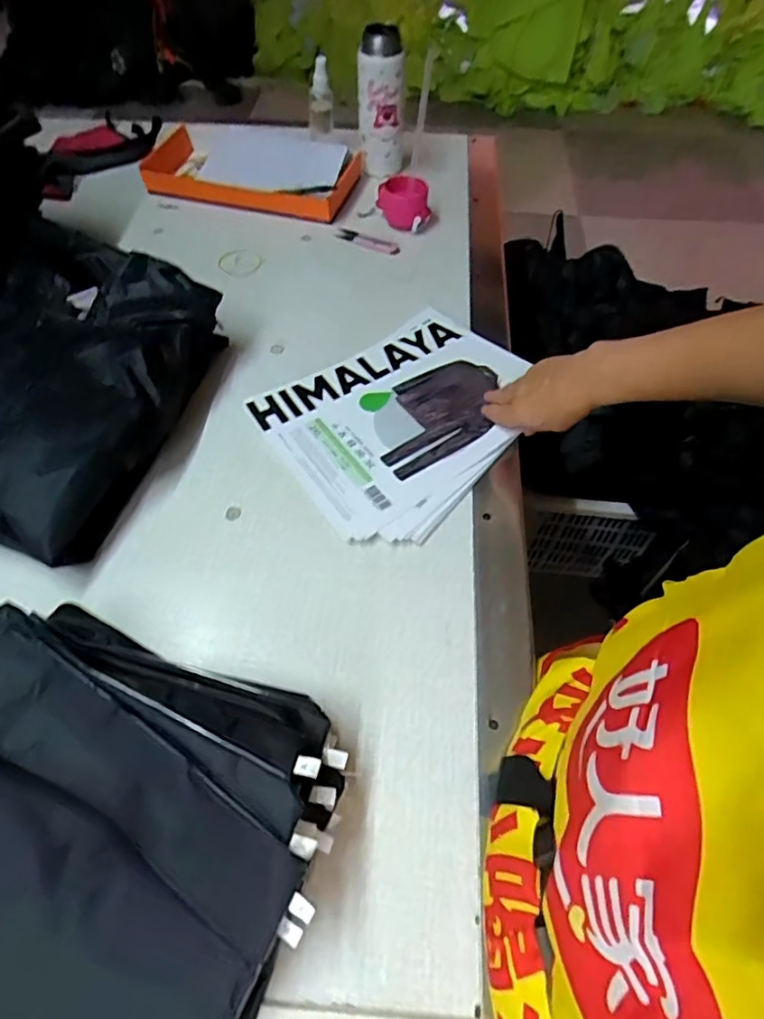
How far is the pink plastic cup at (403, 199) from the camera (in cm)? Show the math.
Opposite edges: (403, 173), (403, 232)
Physical span ≈ 8.8 cm
Span in the image = 232 - 173 = 59 px
Focal length ≈ 570 px
Depth = focal length · physical span / span in the image = 570 · 8.8 / 59 = 85.0 cm
